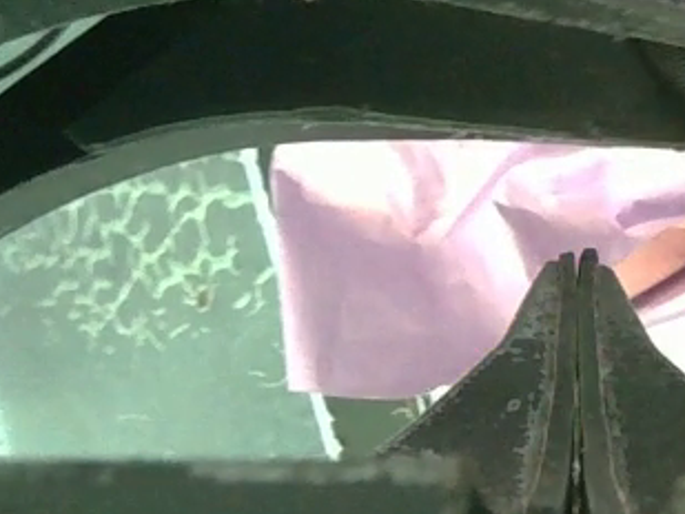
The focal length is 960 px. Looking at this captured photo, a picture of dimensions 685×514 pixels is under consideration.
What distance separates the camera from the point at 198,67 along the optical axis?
14.2 centimetres

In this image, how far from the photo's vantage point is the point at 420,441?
0.08 metres

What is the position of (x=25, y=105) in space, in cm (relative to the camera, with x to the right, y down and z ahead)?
(-4.1, -2.1, 14.0)

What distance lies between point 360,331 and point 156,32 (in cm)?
13.3

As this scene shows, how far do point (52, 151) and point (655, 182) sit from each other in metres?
0.13

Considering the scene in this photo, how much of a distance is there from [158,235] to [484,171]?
246 millimetres

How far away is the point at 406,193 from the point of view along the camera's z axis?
0.28 meters

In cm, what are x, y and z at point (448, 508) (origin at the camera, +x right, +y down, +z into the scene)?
(0.4, 0.9, 3.3)

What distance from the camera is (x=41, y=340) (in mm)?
600

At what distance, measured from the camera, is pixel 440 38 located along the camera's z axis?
0.15 m

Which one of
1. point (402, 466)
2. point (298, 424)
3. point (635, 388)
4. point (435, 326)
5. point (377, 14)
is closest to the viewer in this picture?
point (402, 466)

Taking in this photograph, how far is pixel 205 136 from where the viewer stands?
146 mm

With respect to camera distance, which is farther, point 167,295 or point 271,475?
point 167,295

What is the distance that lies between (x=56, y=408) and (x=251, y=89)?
489 mm

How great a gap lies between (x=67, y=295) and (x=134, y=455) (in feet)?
0.31

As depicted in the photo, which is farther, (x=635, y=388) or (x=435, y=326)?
(x=435, y=326)

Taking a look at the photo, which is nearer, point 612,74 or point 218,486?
point 218,486

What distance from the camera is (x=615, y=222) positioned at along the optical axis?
0.23 metres

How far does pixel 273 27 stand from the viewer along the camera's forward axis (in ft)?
0.47

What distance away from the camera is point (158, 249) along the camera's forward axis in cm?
47.5

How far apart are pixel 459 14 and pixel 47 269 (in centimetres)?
46.4

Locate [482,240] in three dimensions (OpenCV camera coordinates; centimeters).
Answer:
(3.7, -0.4, 25.3)

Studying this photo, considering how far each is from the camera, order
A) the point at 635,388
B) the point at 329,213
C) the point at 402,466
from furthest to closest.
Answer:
1. the point at 329,213
2. the point at 635,388
3. the point at 402,466
